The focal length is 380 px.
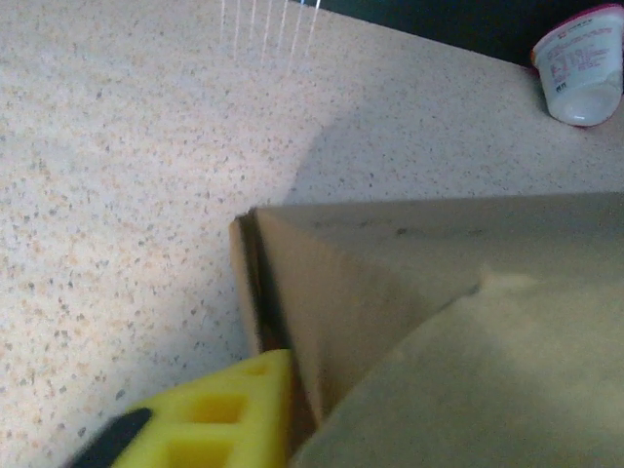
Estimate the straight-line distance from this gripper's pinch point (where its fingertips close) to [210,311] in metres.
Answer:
0.121

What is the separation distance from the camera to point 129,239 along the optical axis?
214 millimetres

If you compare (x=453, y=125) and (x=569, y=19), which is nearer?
(x=453, y=125)

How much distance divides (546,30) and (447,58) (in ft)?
0.421

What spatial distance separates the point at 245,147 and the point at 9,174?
5.68 inches

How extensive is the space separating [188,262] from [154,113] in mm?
132

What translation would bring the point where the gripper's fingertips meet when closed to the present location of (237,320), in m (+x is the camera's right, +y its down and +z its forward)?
(-0.041, 0.012, 0.108)

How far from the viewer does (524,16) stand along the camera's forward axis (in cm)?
44.2

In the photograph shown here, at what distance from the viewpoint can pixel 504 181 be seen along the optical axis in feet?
1.078

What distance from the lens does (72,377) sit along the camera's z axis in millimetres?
168

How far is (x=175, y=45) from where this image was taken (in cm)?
33.6

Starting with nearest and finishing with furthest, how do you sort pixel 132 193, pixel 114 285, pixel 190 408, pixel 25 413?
pixel 190 408
pixel 25 413
pixel 114 285
pixel 132 193

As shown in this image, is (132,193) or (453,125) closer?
(132,193)

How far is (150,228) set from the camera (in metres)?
0.222

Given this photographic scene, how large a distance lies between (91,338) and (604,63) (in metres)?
0.494

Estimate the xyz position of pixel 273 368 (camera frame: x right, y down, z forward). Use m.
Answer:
(-0.008, 0.028, 0.080)

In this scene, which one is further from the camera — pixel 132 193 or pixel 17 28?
pixel 17 28

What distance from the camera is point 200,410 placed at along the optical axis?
7.0 centimetres

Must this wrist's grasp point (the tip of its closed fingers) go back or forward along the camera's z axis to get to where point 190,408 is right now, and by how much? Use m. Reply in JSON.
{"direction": "back", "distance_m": 0.027}

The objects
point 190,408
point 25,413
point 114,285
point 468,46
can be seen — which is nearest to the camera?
point 190,408

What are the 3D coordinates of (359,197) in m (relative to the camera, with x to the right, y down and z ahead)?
(0.034, -0.026, 0.276)

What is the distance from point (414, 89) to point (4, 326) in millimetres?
377

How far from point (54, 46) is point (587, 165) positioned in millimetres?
494

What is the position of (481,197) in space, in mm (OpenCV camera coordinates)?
(138, -29, 307)

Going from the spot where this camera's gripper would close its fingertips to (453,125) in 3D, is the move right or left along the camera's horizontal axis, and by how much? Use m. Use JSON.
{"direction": "right", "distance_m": 0.135}

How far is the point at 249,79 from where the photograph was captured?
33.0cm

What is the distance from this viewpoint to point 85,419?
0.160 m
